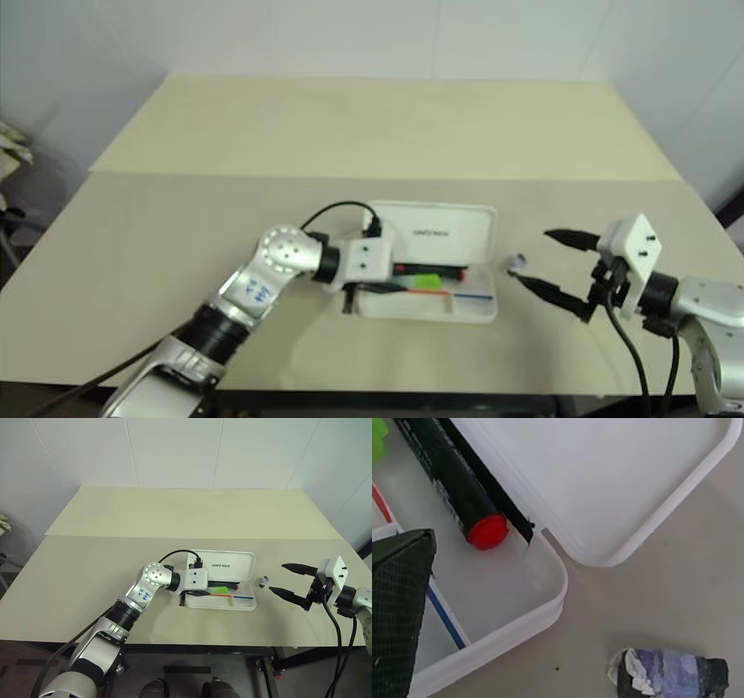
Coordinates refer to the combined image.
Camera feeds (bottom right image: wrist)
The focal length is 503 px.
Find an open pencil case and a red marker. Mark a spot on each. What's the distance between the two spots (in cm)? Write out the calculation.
Open pencil case: at (586, 449), depth ≈ 19.3 cm
Red marker: at (436, 449), depth ≈ 21.0 cm
Offset in the image plane ≈ 6.2 cm
Depth offset = 21.0 − 19.3 = 1.7 cm
Distance = √(offset in the image plane² + depth offset²) = √(6.2² + 1.7²) = 6.4 cm
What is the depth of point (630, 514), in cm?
18.0
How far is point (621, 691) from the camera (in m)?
0.175
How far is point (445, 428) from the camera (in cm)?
22.4
